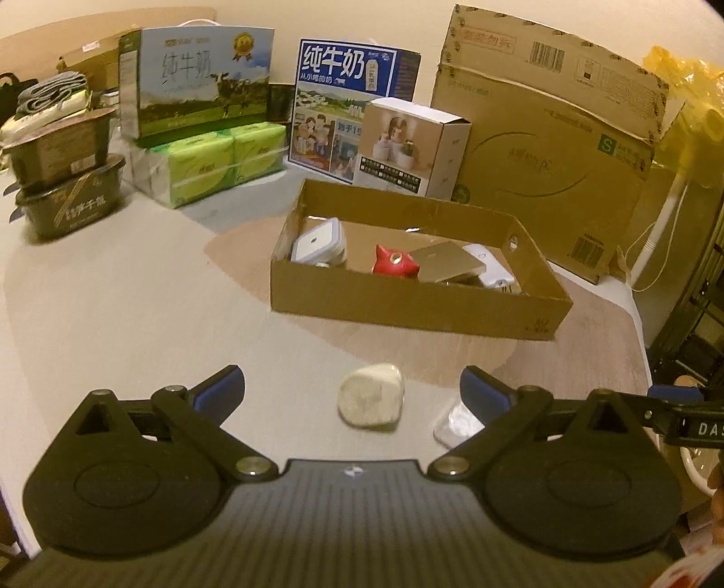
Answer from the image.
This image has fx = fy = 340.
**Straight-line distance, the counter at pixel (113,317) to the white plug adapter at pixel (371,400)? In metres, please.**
0.277 metres

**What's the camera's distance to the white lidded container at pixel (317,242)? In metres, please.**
0.374 metres

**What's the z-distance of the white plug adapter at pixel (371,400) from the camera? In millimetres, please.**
243 millimetres

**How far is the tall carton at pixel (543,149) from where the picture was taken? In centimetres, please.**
45.3 centimetres

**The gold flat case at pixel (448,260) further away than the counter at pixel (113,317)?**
yes

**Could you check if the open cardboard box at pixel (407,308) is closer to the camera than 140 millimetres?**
no

